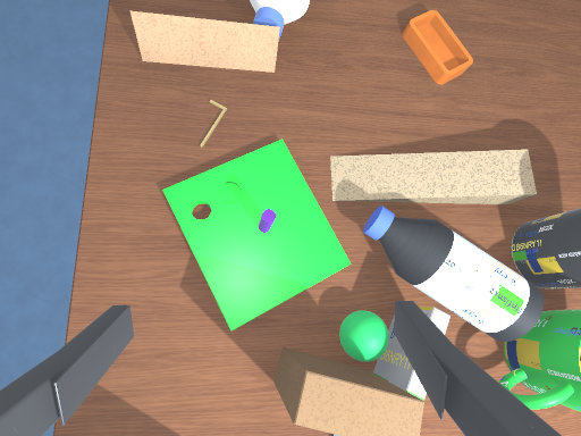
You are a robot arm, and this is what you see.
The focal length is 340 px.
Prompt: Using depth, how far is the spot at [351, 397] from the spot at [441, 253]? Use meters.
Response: 0.145 m

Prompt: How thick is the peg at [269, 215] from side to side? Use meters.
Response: 0.011 m

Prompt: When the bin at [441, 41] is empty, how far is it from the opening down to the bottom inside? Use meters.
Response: 0.013 m

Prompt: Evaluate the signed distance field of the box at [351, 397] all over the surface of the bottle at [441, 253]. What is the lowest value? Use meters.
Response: 0.085 m

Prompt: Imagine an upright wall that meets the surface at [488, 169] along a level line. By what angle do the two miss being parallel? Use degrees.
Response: 79°

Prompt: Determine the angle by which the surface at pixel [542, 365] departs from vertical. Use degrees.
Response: 2°

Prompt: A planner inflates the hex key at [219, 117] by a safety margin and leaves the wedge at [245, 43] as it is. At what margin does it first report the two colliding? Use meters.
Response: 0.040 m

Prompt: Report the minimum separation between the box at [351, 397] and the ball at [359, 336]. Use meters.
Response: 0.007 m

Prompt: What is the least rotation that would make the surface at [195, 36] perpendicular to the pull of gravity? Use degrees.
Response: 73°

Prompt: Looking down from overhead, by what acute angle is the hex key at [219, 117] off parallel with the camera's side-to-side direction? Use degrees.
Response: 64°

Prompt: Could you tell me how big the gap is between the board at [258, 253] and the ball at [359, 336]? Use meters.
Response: 0.038 m

